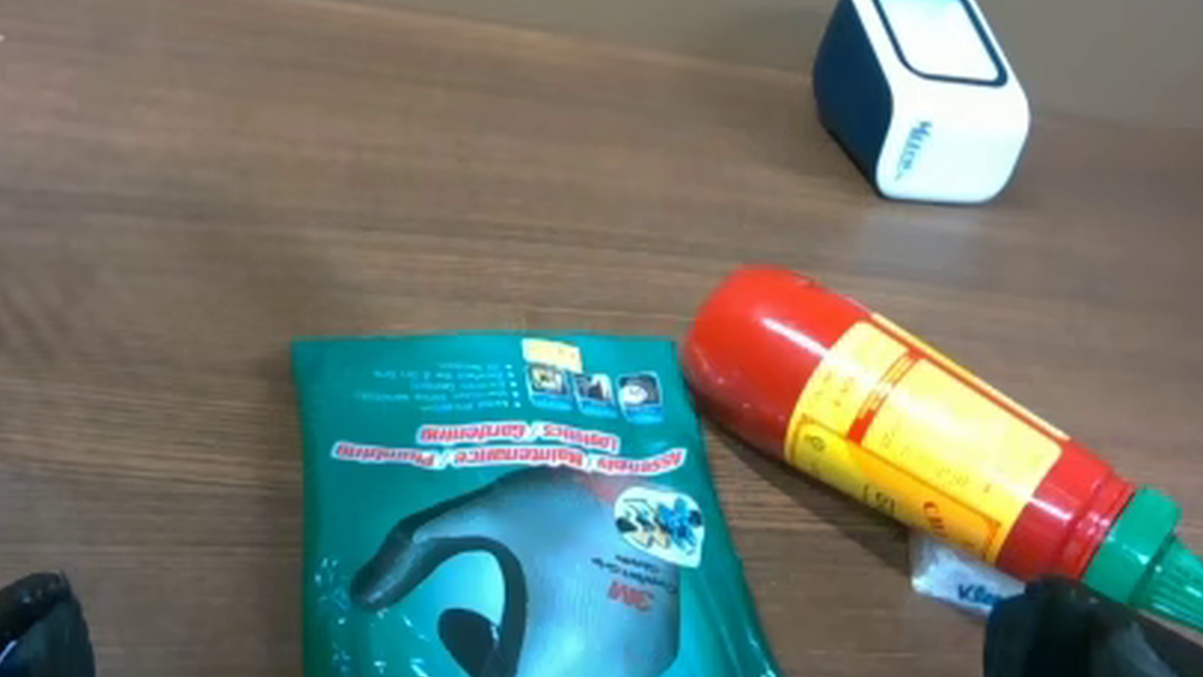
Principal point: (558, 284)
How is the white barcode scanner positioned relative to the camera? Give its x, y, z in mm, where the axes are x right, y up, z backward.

190, 103, -506

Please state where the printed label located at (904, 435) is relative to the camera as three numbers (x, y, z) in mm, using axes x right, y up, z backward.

107, -46, -297

